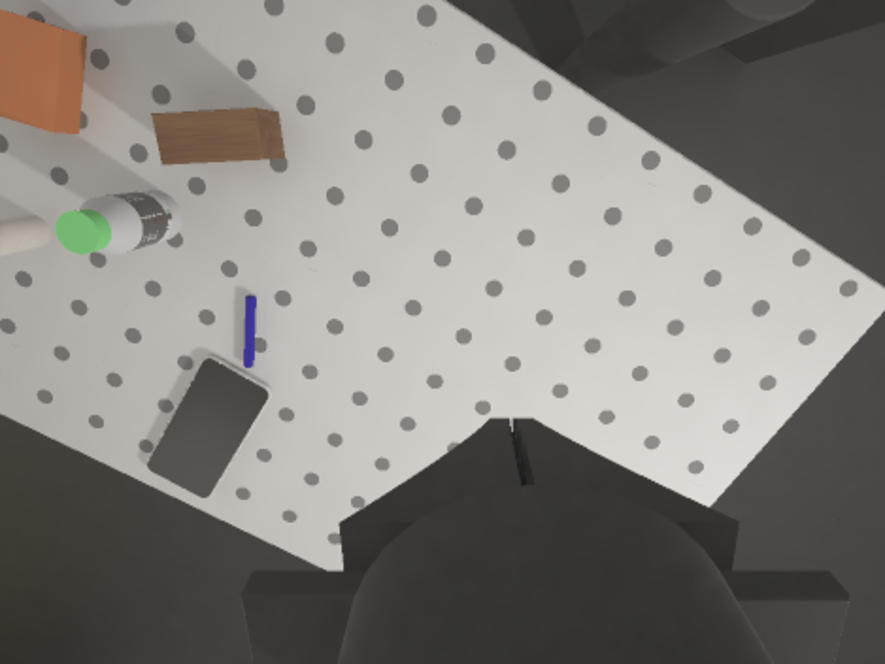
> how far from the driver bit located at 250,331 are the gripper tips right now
38.2 centimeters
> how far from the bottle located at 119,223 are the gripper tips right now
36.1 centimeters
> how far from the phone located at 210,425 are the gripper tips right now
44.1 centimeters
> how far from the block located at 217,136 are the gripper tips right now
34.3 centimeters
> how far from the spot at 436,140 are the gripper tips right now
33.0 centimeters
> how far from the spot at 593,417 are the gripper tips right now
37.4 centimeters
